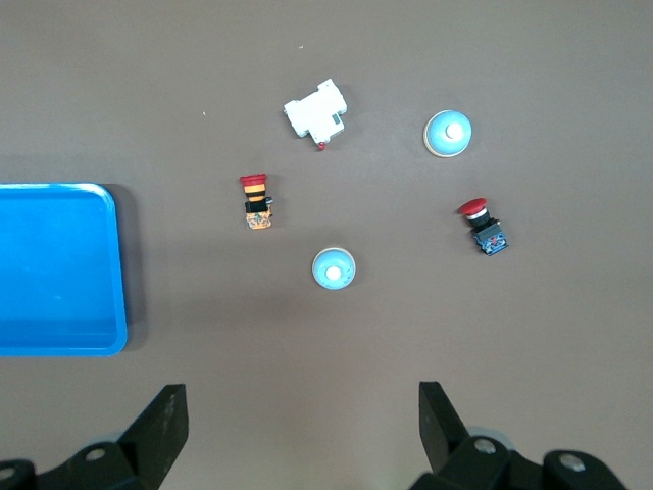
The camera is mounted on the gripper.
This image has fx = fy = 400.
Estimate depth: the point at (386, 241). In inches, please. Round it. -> 23 inches
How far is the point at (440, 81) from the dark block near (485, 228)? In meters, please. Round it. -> 0.22 meters
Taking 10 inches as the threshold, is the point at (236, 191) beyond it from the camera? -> yes
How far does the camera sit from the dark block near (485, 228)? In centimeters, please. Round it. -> 56 centimeters
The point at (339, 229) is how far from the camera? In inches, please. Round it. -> 23 inches
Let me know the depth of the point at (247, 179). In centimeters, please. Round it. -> 56 centimeters
